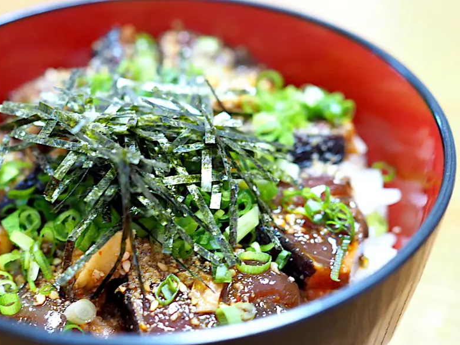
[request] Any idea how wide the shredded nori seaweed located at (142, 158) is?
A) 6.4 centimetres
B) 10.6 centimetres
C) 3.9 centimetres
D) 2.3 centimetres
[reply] A)
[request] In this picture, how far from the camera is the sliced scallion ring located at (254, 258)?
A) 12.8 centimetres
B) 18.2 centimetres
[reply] B)
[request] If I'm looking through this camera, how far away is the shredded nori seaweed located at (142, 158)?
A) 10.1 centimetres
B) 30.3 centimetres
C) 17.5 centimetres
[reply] C)
